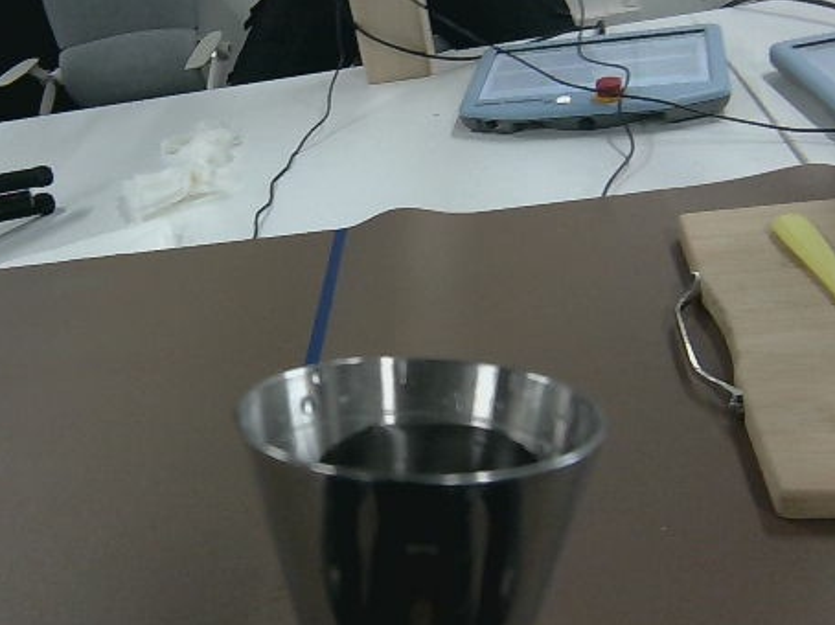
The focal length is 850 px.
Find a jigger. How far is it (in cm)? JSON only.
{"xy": [407, 508], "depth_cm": 17.7}
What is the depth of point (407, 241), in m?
0.62
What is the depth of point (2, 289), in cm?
69.8
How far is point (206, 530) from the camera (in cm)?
43.0
